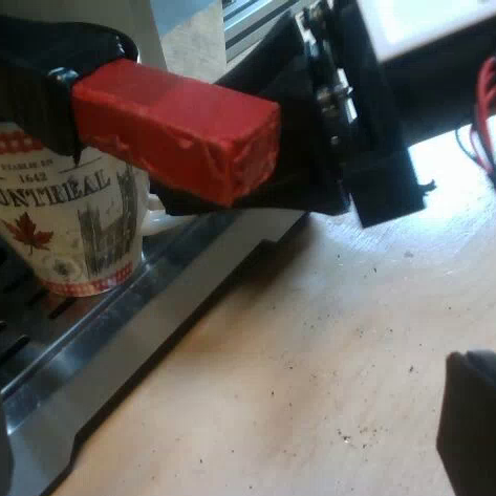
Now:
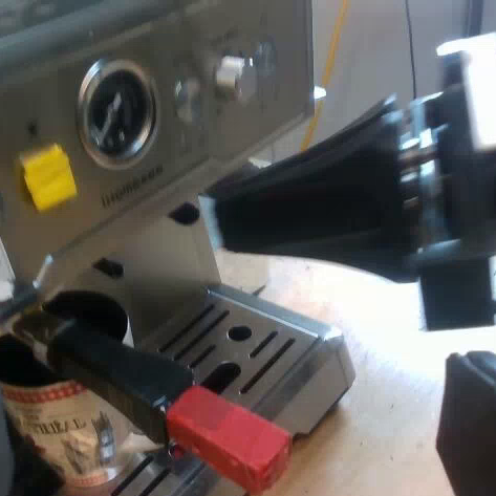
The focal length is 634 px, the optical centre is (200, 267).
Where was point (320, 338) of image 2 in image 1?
hidden
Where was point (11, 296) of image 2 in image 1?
out of view
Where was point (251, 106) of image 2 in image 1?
out of view
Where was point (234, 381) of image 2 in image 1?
hidden
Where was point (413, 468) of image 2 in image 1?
[402, 277]
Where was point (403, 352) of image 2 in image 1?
hidden
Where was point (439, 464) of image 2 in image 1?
[433, 272]
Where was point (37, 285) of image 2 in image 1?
out of view
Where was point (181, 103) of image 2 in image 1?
out of view
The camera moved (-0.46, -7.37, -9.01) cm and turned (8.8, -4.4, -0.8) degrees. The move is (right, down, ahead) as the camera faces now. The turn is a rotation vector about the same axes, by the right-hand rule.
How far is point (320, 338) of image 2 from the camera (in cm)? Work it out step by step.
Same point in image 1: hidden, so can't triangulate
Estimated depth ≈ 46.7 cm
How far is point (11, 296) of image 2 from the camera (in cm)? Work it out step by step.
Same point in image 1: out of view, so can't triangulate
Estimated depth ≈ 25.2 cm
